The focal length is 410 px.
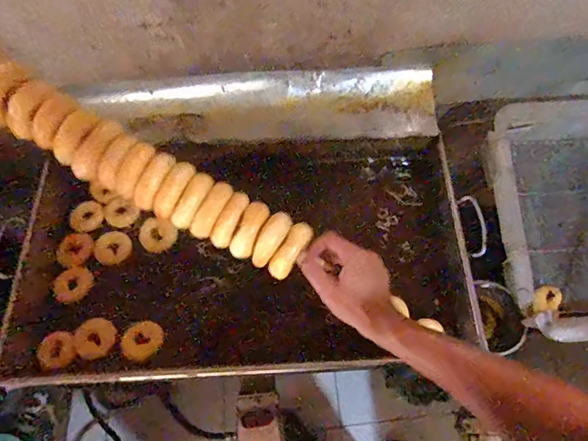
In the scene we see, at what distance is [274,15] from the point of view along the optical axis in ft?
2.534

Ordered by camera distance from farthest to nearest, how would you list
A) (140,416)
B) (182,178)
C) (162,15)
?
1. (140,416)
2. (162,15)
3. (182,178)

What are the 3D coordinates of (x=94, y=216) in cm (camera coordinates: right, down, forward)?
(-43.4, -1.0, 92.7)

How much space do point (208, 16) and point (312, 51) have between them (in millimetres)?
211

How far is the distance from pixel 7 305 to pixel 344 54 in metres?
0.804

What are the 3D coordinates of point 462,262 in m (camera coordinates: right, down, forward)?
(0.326, 0.081, 0.784)

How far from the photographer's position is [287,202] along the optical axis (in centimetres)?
97.9

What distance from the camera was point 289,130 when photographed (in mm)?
950

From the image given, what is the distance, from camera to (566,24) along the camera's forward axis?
0.795m

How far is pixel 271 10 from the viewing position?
763 mm

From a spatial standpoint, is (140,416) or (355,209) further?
(140,416)

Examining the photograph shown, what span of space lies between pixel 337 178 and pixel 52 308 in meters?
0.647

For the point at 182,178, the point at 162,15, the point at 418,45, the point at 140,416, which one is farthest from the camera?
the point at 140,416

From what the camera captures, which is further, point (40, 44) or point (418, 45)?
point (418, 45)

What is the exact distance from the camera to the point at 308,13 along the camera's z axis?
0.769 m

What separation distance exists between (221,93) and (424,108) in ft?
1.458

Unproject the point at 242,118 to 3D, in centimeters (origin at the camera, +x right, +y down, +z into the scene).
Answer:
(-11.4, -23.1, 93.8)

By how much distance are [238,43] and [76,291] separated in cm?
59.7

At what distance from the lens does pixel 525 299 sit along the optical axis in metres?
0.793

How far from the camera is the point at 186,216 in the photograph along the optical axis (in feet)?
1.694

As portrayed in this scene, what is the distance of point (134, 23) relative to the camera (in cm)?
75.2

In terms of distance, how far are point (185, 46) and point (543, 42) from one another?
733 mm

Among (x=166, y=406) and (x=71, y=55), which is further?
(x=166, y=406)
